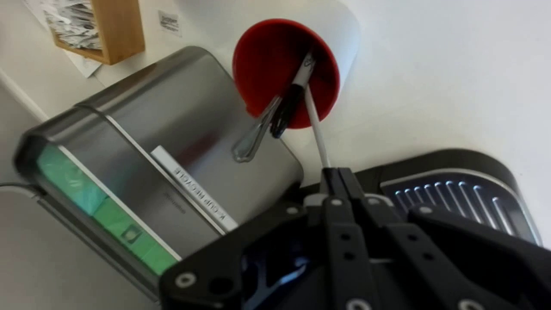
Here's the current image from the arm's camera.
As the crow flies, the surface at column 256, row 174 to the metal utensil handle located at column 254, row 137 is 12 centimeters.
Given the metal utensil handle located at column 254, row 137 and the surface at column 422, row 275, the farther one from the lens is the metal utensil handle located at column 254, row 137.
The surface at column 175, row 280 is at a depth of 8 centimeters.
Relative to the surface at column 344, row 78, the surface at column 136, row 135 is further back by 4 centimeters.
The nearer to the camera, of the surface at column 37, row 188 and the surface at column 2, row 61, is the surface at column 37, row 188.
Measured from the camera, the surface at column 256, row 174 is 37 centimeters away.
